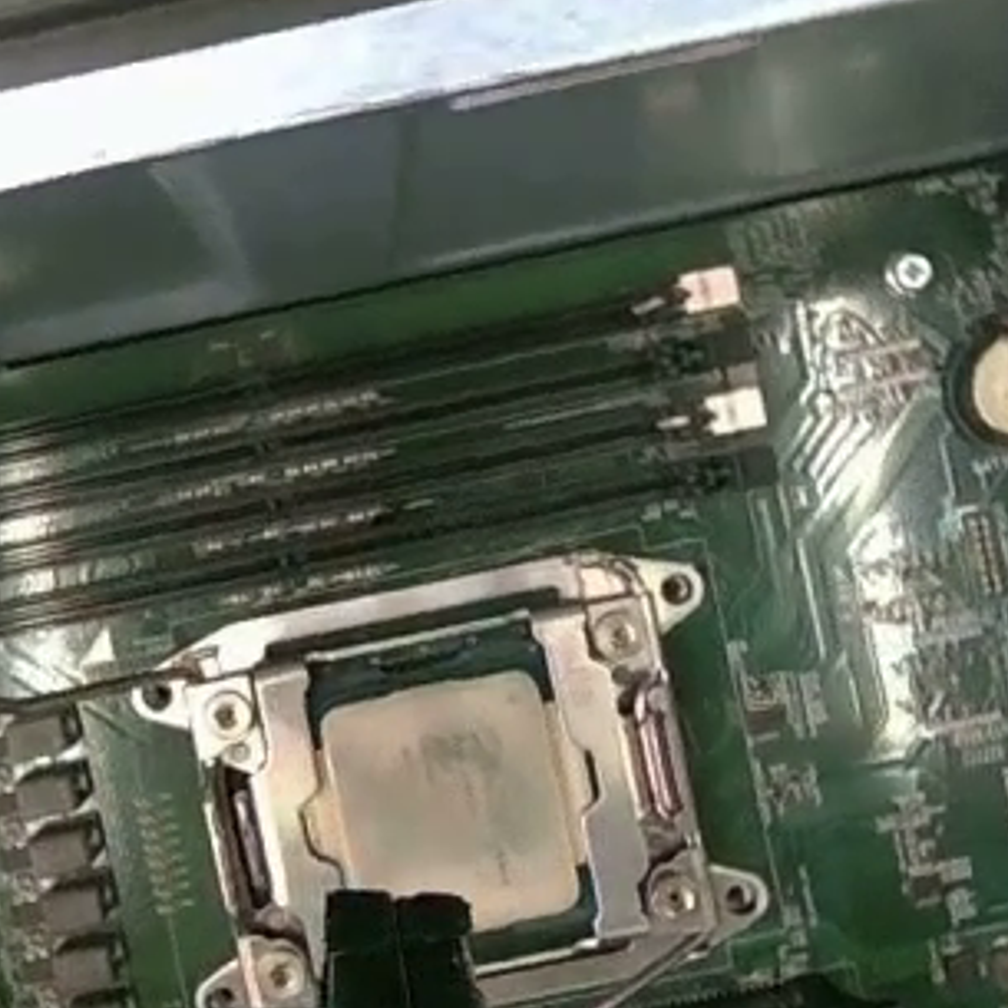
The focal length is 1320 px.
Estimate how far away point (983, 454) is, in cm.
23.1
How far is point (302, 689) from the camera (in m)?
0.23
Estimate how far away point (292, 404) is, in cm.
23.3
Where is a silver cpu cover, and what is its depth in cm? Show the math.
Location: (467, 732)
Endpoints: (217, 857), (684, 763)
Size in pixels = √((684 - 217)² + (857 - 763)²) = 476 px
True size ≈ 8.3 cm
Depth = focal length · true size / size in pixels = 1320 · 8.3 / 476 = 23.0 cm
